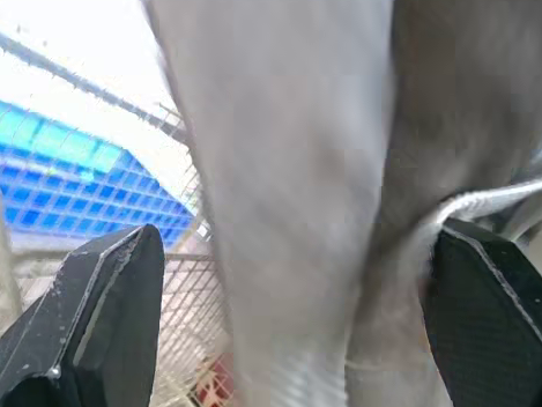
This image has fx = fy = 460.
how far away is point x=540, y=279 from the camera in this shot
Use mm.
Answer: 73 mm
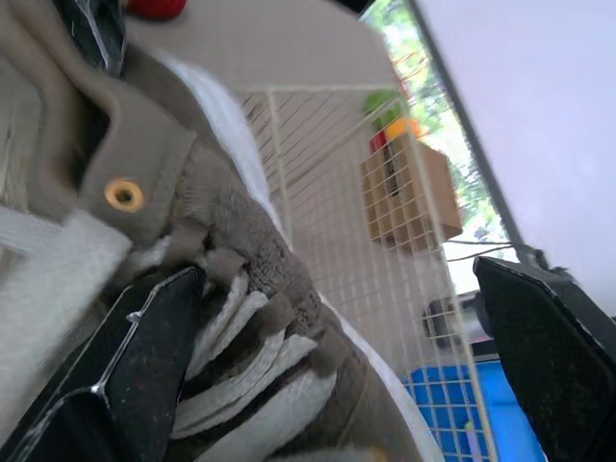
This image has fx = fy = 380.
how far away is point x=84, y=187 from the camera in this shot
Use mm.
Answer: 86 mm
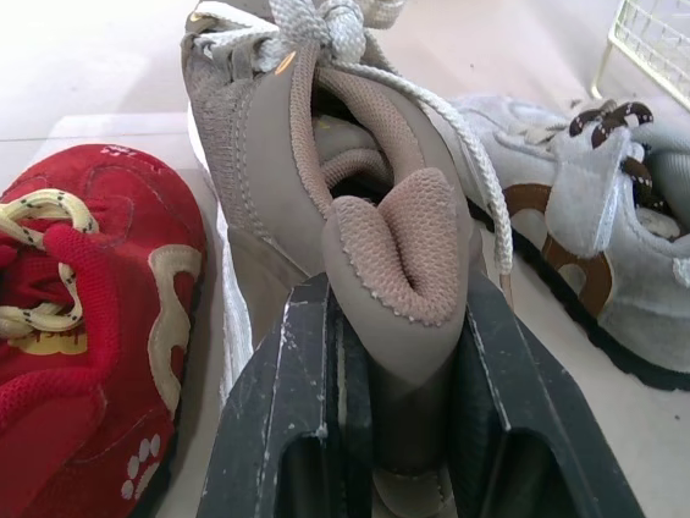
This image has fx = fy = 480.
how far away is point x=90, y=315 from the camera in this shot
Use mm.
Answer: 117 mm
